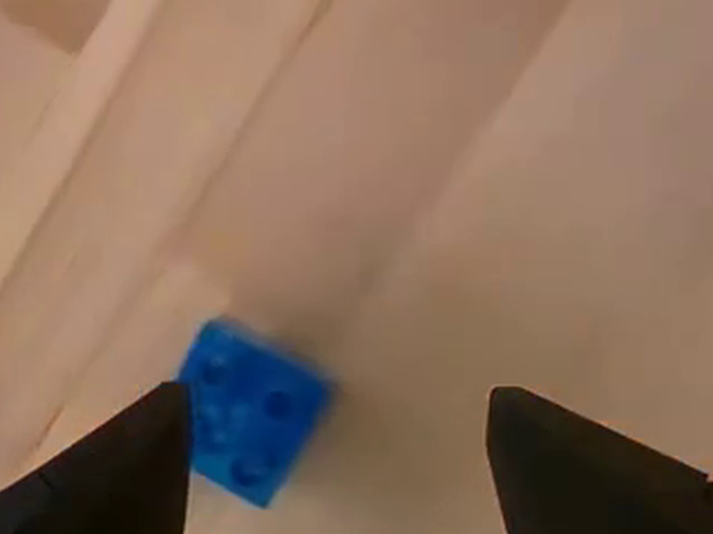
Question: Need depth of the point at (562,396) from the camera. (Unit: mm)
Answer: Somewhere near 174 mm.

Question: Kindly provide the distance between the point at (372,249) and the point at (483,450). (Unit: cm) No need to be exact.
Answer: Close to 5 cm.

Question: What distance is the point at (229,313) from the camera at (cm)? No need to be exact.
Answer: Maybe 18 cm.

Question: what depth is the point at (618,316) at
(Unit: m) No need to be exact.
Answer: It's about 0.17 m away.

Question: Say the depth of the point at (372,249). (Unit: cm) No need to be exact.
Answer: 17 cm from the camera.

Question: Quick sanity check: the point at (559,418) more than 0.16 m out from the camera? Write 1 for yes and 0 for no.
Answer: 0

